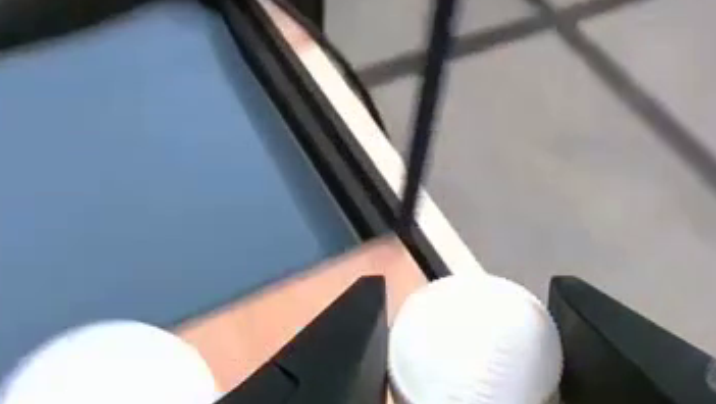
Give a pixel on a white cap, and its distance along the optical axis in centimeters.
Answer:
(472, 366), 9.3 centimeters

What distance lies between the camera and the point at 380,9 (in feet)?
5.844

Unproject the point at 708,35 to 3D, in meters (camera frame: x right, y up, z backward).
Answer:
(1.003, 0.476, -1.806)

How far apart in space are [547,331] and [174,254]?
230 millimetres

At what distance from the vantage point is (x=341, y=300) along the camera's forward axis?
9.5 centimetres

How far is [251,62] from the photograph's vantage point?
1.221 ft

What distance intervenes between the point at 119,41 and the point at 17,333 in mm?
174

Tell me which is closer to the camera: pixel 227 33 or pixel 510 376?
pixel 510 376

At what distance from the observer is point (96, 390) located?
15.2 centimetres

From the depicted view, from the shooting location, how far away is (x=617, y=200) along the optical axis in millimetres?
1424

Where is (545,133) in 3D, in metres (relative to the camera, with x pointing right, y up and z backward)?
(0.445, 0.162, -1.540)

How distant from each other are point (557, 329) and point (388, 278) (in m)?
0.150

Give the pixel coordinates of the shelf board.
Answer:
[327,296]

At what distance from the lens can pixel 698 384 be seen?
67mm

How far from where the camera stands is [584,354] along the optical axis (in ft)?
0.288

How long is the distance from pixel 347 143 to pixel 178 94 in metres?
0.097

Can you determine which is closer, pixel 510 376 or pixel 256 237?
pixel 510 376

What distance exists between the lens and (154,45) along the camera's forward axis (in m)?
0.378

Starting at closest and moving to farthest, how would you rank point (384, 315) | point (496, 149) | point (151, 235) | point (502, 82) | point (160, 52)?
point (384, 315)
point (151, 235)
point (160, 52)
point (496, 149)
point (502, 82)
